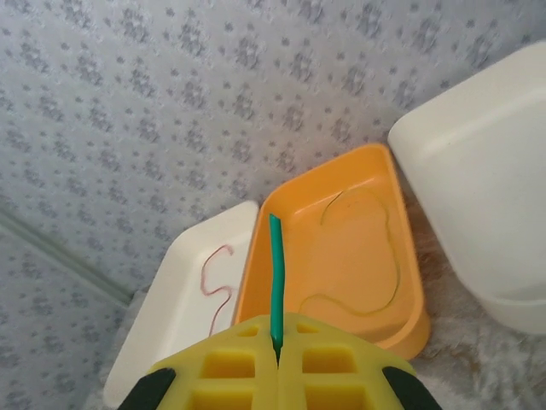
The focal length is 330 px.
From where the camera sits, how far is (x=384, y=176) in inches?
21.88

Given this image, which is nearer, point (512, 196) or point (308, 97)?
point (512, 196)

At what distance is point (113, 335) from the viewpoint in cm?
84.8

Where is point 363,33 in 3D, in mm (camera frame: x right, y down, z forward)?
(131, -253, 487)

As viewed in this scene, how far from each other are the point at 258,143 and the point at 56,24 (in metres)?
0.36

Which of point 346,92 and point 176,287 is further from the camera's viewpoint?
point 176,287

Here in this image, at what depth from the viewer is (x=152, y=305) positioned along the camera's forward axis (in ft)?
2.11

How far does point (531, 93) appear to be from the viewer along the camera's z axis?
0.49 m

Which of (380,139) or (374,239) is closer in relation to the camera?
(374,239)

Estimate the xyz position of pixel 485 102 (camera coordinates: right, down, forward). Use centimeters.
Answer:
(32.8, -16.0, 51.1)

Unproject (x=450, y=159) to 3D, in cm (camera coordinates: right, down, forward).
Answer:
(27.1, -7.1, 51.1)

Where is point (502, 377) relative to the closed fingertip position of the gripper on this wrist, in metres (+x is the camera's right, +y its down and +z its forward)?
(0.205, 0.120, 0.205)

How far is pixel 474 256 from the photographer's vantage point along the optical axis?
383 millimetres

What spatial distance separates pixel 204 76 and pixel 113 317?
2.220 ft

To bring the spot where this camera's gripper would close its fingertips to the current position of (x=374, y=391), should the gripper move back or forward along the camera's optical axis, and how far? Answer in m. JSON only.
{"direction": "back", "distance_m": 0.037}

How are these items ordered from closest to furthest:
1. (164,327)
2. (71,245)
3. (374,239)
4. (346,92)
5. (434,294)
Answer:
(434,294) → (374,239) → (346,92) → (164,327) → (71,245)

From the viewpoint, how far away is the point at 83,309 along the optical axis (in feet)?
2.67

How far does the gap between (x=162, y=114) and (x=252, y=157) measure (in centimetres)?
17.7

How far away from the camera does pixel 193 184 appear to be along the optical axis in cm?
67.8

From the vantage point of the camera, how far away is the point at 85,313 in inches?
32.07

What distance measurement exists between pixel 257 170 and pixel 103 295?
56.4cm

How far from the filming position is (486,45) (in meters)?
0.49

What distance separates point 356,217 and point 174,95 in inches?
14.48

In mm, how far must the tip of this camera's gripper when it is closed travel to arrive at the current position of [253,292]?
415

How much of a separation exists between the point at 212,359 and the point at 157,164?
62.9 centimetres

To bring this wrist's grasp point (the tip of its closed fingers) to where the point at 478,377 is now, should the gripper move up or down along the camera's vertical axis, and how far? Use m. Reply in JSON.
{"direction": "down", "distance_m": 0.125}

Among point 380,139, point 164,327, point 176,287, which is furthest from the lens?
point 176,287
